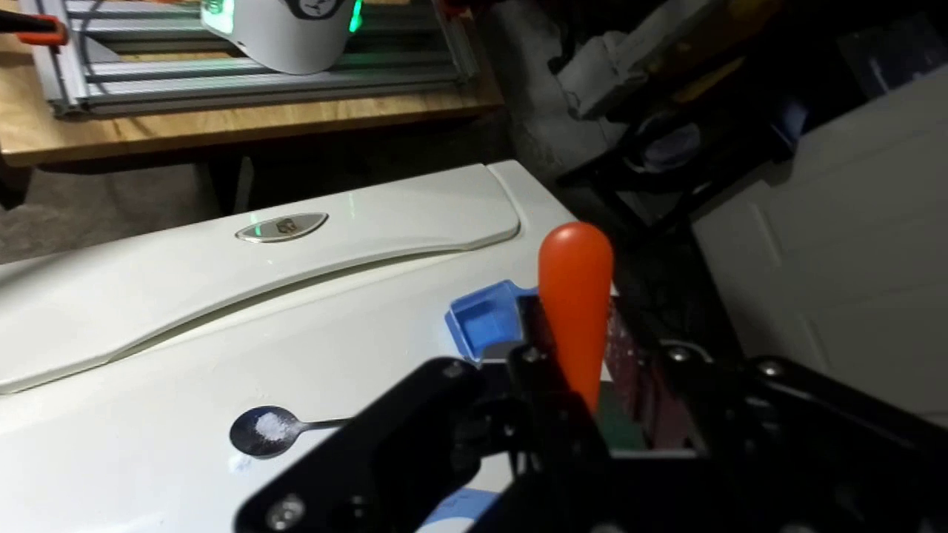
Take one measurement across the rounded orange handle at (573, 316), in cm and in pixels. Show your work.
Real size: about 1.9 cm
Edges: (545, 314), (607, 319)
Apparent size = sqrt((607 - 545)^2 + (319 - 314)^2) = 62 px
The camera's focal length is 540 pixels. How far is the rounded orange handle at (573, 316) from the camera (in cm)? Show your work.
Depth = focal length * real size / apparent size = 540 * 1.9 / 62 = 16.5 cm
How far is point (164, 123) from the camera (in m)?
0.607
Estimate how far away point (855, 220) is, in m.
1.375
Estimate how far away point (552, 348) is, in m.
0.136
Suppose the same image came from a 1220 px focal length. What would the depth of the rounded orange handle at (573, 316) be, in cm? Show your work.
Depth = focal length * real size / apparent size = 1220 * 1.9 / 62 = 37.4 cm
